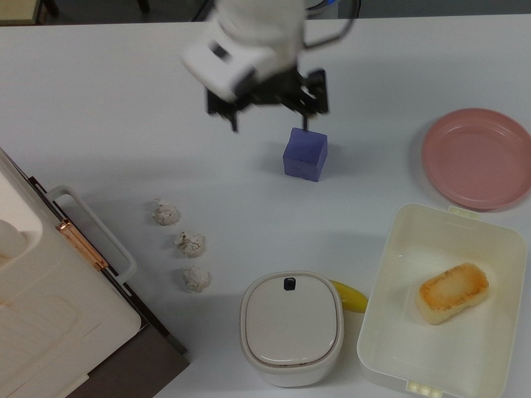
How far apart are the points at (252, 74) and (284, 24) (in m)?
0.06
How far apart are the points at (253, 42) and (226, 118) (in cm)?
19.7
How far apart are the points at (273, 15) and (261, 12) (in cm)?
1.4
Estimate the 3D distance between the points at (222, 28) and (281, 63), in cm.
6.7
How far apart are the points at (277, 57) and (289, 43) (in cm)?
2.0
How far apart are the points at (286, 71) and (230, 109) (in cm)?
12.0
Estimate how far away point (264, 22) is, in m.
0.52
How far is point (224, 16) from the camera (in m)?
0.54
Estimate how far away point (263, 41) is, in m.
0.54
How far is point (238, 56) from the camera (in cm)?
55.0
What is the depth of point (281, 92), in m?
0.64
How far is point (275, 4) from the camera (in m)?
0.50
